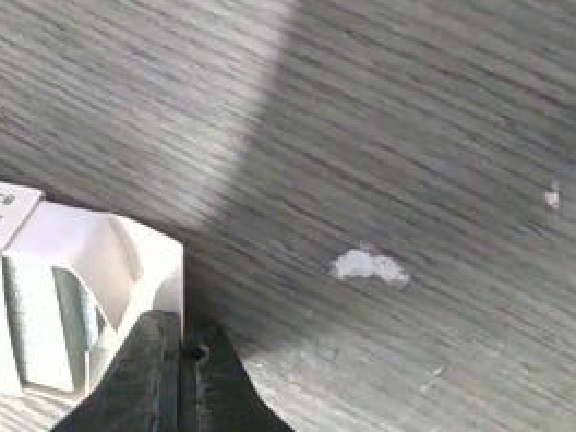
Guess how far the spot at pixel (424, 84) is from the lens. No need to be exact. 4 in
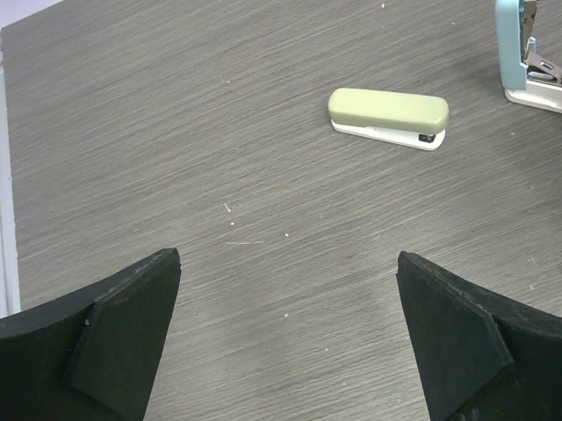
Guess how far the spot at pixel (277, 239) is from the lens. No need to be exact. 14 in
